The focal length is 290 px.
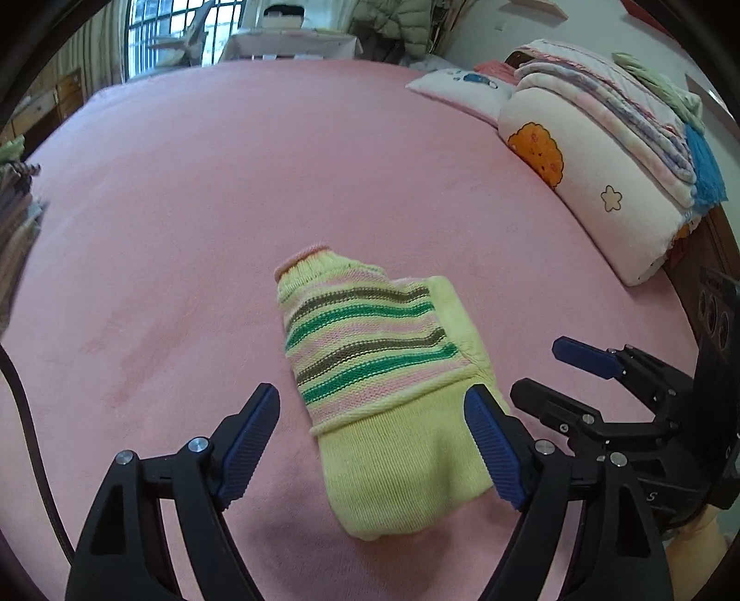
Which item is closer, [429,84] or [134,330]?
[134,330]

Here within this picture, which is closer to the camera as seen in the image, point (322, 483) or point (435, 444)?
point (435, 444)

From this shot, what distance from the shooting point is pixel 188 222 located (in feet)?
0.913

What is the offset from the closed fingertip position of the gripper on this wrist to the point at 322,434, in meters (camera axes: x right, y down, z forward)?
(-0.032, 0.048, 0.054)

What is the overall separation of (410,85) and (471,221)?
2.567 feet

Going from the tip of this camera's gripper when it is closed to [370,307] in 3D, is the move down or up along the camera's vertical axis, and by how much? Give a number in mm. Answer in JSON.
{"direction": "up", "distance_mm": 40}

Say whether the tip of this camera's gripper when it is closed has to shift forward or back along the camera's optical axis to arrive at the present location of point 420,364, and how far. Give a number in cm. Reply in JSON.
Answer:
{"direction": "forward", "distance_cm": 6.3}

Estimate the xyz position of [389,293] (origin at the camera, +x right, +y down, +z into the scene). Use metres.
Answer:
(0.017, -0.017, 0.227)

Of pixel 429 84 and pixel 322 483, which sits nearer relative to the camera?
pixel 322 483

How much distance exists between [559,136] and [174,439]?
0.936 metres

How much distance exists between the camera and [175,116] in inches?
15.74

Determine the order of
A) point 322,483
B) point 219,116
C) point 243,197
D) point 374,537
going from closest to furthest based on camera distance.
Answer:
point 374,537 → point 322,483 → point 243,197 → point 219,116

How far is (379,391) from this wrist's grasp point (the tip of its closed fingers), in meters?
0.053

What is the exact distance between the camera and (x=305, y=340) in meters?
0.207

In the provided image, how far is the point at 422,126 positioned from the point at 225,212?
0.548 metres

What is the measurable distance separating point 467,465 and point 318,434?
0.104 m

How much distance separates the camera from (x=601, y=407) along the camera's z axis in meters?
0.299

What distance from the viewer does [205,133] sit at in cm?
37.9

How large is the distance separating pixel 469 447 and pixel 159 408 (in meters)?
0.241

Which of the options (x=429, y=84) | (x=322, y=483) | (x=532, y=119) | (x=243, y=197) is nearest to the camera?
(x=322, y=483)

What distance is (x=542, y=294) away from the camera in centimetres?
38.2

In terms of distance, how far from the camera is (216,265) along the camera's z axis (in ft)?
0.858

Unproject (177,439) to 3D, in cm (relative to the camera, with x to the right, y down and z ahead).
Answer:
(-15.2, 9.9, 17.4)

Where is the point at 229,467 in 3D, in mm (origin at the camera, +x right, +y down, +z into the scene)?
(-42, 46, 69)

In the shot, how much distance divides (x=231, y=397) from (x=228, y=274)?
12.4cm

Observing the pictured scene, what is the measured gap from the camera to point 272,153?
382 mm

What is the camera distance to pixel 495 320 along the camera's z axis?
0.326 metres
